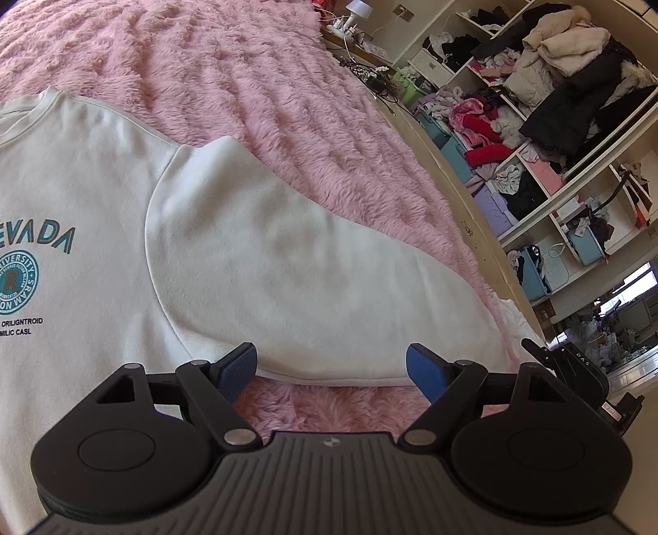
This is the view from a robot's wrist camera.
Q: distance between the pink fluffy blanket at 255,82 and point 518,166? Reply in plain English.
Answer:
The pink fluffy blanket at 255,82 and point 518,166 sit about 170.4 centimetres from each other.
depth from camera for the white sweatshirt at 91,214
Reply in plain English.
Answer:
Measured from the camera, the white sweatshirt at 91,214 is 17.1 centimetres away.
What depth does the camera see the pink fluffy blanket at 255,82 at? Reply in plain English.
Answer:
In camera coordinates, the pink fluffy blanket at 255,82 has a depth of 38.7 centimetres.
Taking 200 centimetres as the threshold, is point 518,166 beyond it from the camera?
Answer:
No
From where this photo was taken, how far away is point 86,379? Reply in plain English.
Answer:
Point 86,379 has a depth from the camera of 12.6 centimetres.
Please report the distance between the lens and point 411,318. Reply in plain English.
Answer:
The camera sees point 411,318 at a depth of 29.0 centimetres.
